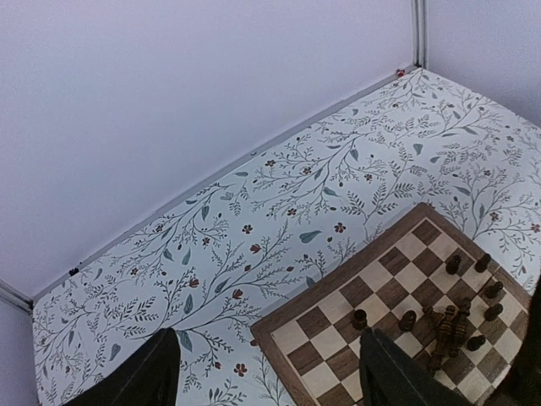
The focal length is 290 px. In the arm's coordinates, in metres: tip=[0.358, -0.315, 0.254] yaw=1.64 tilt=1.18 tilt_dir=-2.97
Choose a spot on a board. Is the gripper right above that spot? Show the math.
Board: pixel (308, 342)
Where the gripper would land: (319, 386)
Offset right in the image ≈ -0.009 m
Offset up in the image ≈ 0.051 m
Image right, in the arm's axes = (cos(yaw), sin(yaw)) = (cos(1.64), sin(1.64)) = (-0.069, 0.998)
Image up, in the arm's axes = (-sin(yaw), cos(yaw)) = (-0.998, -0.069)
Move = offset right × image right + offset up × image up = -0.009 × (-0.069, 0.998) + 0.051 × (-0.998, -0.069) = (-0.050, -0.013) m
Target = tip + move = (0.358, -0.315) + (-0.050, -0.013) = (0.308, -0.328) m
Distance to move = √((-0.050)² + (-0.013)²) = 0.052 m
Lined up (within 0.02 m)? 0.052 ≥ 0.02, so no
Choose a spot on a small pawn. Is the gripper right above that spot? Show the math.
Small pawn: pixel (493, 312)
Where the gripper would land: (319, 386)
Offset right in the image ≈ 0.201 m
Offset up in the image ≈ 0.037 m
Image right, in the arm's axes = (cos(yaw), sin(yaw)) = (cos(1.64), sin(1.64)) = (-0.069, 0.998)
Image up, in the arm's axes = (-sin(yaw), cos(yaw)) = (-0.998, -0.069)
Move = offset right × image right + offset up × image up = 0.201 × (-0.069, 0.998) + 0.037 × (-0.998, -0.069) = (-0.051, 0.198) m
Target = tip + move = (0.358, -0.315) + (-0.051, 0.198) = (0.307, -0.117) m
Distance to move = √((-0.051)² + 0.198²) = 0.204 m
Lined up (within 0.02 m)? 0.204 ≥ 0.02, so no
